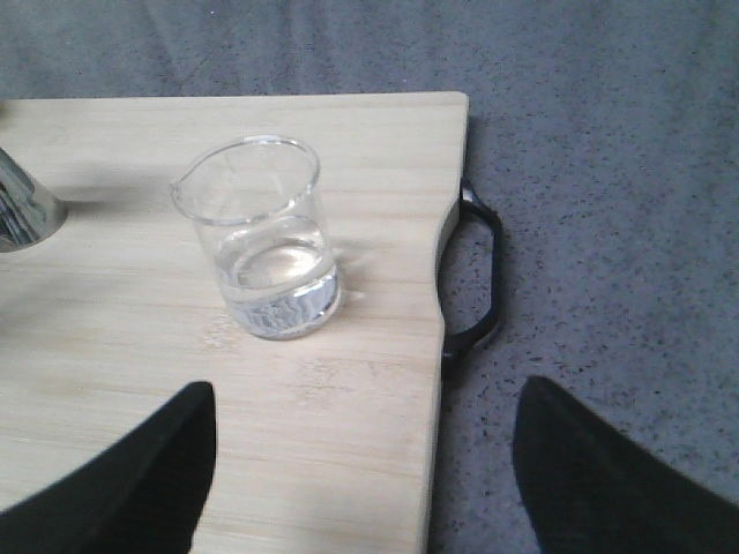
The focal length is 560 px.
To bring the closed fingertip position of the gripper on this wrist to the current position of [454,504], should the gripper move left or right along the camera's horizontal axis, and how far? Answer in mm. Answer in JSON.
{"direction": "right", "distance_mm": 25}

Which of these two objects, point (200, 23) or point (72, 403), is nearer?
point (72, 403)

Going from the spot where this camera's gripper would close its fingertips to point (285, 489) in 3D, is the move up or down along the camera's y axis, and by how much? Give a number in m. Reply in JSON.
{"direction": "down", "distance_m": 0.036}

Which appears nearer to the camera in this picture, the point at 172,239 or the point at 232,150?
the point at 232,150

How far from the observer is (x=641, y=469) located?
8.1 centimetres

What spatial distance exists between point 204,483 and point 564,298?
0.170 metres

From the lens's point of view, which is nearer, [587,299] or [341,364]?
[341,364]

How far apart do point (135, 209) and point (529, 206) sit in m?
0.197

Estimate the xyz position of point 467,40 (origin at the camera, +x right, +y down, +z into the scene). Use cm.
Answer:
(7.0, -16.7, 42.5)

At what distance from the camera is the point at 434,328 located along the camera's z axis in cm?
20.6

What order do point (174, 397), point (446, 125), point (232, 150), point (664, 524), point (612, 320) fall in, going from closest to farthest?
point (664, 524)
point (174, 397)
point (232, 150)
point (612, 320)
point (446, 125)

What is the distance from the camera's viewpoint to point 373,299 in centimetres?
22.1

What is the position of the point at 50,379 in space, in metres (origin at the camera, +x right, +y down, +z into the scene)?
(-0.121, 0.043, 0.213)

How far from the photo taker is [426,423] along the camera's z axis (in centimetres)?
17.9

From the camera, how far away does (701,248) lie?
0.804 feet

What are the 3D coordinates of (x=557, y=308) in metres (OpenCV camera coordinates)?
(0.075, 0.018, 0.231)

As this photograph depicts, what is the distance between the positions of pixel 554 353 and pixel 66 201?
0.255 m

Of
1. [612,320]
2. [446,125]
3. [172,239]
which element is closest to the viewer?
[612,320]

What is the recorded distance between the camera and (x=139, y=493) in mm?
80

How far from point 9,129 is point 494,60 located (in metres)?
0.324

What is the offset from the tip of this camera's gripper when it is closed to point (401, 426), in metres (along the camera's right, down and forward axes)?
(0.008, 0.020, 0.062)

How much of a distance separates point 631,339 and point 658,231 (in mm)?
66

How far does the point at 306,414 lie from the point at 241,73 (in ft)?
1.056

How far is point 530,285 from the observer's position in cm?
24.2

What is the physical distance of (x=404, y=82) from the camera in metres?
0.389

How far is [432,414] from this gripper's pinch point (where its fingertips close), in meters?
0.069

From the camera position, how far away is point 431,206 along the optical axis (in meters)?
0.259
